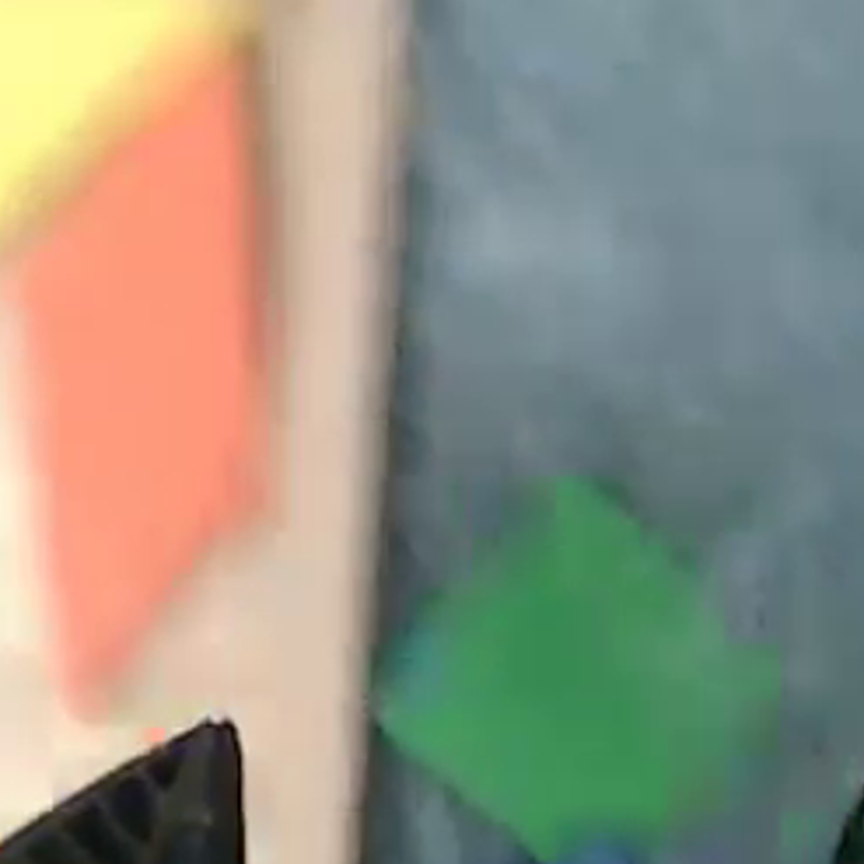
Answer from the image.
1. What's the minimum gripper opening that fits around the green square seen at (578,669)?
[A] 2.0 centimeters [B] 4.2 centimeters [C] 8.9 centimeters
B
